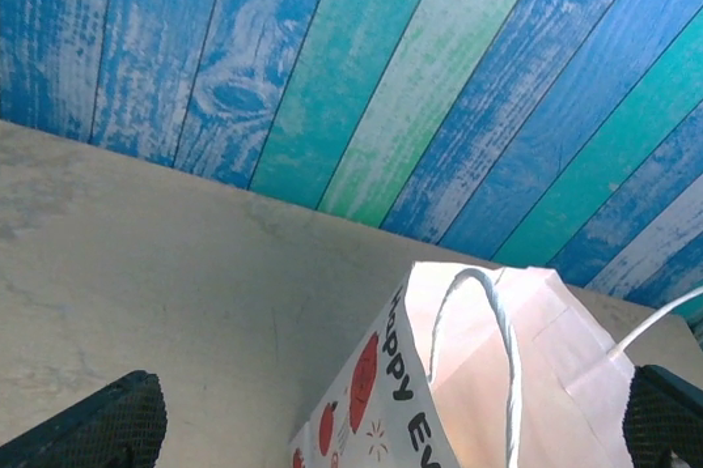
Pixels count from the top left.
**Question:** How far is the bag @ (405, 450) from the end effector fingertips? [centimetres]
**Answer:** 16.8

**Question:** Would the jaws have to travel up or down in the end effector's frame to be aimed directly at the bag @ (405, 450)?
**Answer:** down

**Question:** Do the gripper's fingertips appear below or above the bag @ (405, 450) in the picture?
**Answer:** above

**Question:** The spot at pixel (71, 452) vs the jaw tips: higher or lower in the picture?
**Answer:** lower

